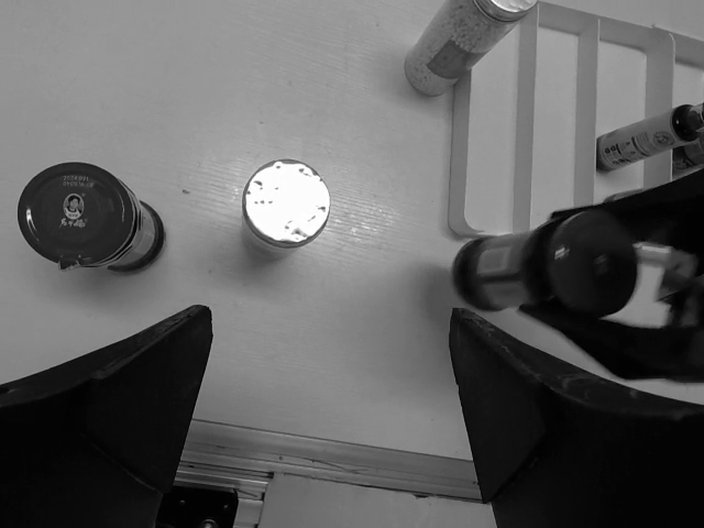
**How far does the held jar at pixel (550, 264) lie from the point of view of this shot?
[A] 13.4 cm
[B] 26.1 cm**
[B] 26.1 cm

